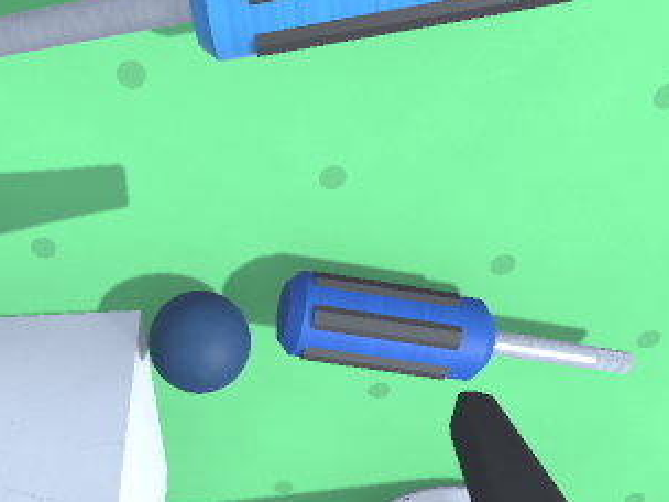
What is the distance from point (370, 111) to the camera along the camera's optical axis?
0.581ft

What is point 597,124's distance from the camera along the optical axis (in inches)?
7.31

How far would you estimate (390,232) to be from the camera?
0.196 meters

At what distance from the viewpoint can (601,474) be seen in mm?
258

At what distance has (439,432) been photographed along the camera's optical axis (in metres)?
0.239

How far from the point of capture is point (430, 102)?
17.8cm

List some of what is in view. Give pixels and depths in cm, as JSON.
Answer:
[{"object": "ball", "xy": [199, 342], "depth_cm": 18.0}]

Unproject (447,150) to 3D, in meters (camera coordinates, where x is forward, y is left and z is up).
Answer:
(0.185, -0.024, 0.021)

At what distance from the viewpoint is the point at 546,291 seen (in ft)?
0.695

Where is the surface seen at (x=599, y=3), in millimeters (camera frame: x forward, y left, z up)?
(170, -49, 46)

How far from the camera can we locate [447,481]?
9.97 inches
